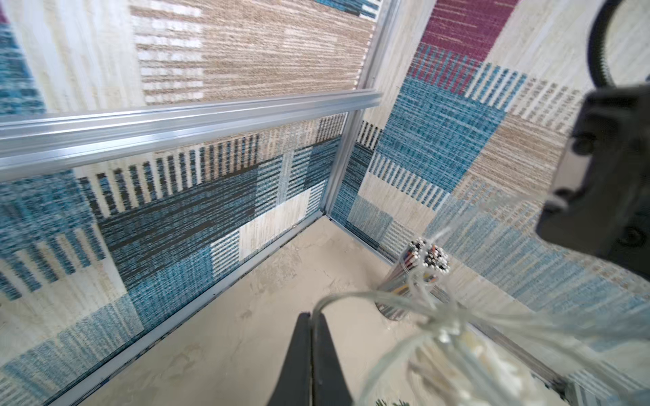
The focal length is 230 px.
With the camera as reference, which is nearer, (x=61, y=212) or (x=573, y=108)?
(x=61, y=212)

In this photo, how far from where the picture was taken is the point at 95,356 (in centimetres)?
36.4

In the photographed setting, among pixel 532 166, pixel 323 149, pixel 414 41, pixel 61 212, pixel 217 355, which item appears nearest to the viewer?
pixel 61 212

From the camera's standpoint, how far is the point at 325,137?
0.603 m

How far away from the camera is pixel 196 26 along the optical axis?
9.39 inches

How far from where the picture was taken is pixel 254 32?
290 mm

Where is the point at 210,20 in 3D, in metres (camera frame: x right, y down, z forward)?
(-0.112, -0.179, 0.245)

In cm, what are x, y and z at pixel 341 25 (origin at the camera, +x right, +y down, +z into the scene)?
(5.0, -29.5, 41.4)

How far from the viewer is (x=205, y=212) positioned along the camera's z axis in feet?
1.331

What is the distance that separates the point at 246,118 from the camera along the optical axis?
0.966 feet

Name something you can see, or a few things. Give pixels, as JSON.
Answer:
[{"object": "clear wire", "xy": [366, 296]}]

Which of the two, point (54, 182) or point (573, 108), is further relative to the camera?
point (573, 108)

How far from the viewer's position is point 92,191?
25.2 centimetres

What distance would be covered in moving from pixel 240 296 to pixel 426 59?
62.5 centimetres

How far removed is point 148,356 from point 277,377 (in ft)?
0.726

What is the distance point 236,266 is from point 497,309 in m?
0.670

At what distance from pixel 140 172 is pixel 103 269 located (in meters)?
0.141

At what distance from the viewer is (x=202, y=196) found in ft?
1.253
